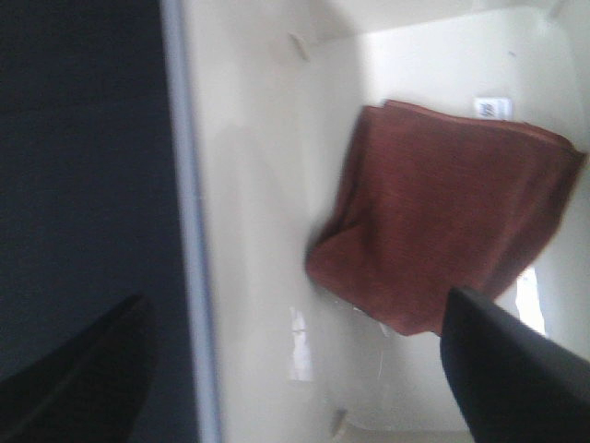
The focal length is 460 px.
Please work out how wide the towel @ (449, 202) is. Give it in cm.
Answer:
about 16.5 centimetres
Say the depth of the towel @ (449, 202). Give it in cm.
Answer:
about 37.8 centimetres
